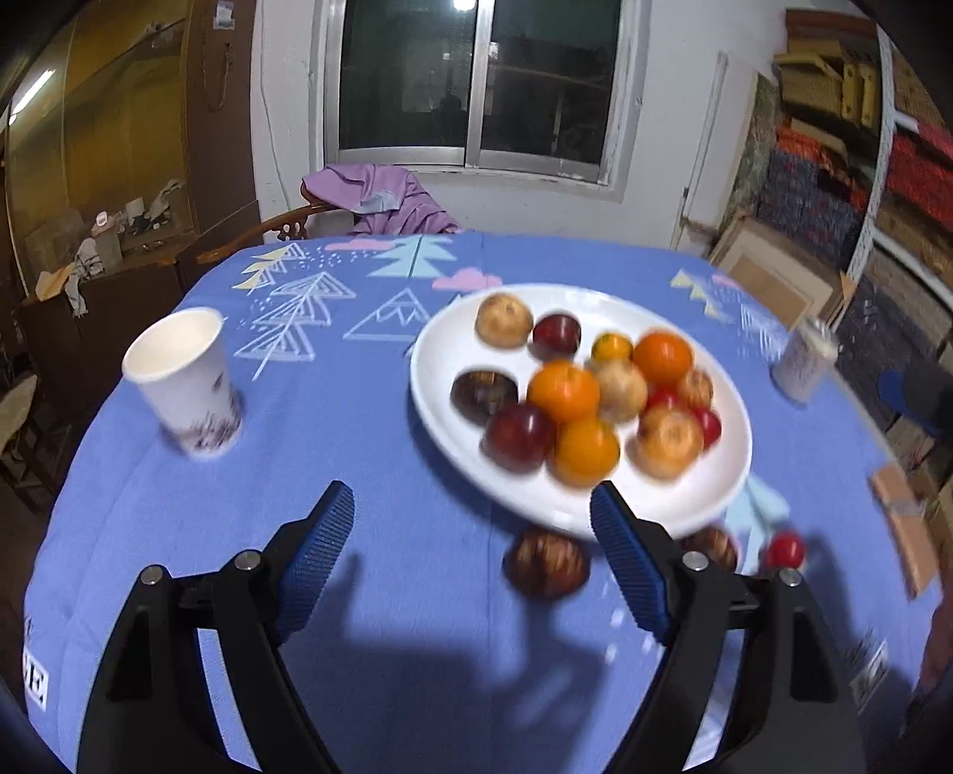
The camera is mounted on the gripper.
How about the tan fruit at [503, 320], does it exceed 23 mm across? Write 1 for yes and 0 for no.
1
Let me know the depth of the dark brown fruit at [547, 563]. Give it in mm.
158 mm
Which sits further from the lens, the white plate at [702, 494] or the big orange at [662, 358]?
the big orange
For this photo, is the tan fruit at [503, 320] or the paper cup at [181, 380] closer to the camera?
the paper cup
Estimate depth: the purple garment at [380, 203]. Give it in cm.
89 cm
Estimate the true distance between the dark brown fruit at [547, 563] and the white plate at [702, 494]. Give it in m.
0.12 m
